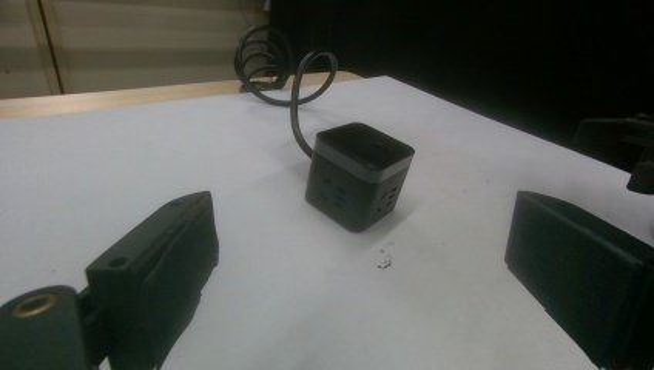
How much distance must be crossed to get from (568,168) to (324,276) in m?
0.403

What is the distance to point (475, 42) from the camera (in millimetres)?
706

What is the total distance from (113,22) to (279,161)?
1.298 metres

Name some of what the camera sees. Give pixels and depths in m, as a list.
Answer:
- cube (357, 174): 0.225 m

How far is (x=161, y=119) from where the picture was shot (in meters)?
0.334

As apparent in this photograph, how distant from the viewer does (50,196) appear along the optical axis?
0.218 m

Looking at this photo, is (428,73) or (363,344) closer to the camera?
(363,344)

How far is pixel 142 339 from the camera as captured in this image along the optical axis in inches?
2.29

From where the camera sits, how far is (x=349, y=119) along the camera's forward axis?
1.435ft

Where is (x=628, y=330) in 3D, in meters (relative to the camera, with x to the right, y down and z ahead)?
(0.057, 0.027, 0.063)

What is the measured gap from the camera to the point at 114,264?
5.7 centimetres

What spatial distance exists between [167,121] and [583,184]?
484 millimetres

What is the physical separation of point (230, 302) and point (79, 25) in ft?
4.590

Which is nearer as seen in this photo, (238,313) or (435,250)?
(238,313)

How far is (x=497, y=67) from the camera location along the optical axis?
671 millimetres

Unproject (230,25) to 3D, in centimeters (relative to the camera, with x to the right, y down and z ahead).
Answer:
(-45.6, -75.5, 157.2)

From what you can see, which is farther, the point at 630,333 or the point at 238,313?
the point at 238,313

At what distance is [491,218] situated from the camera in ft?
0.994
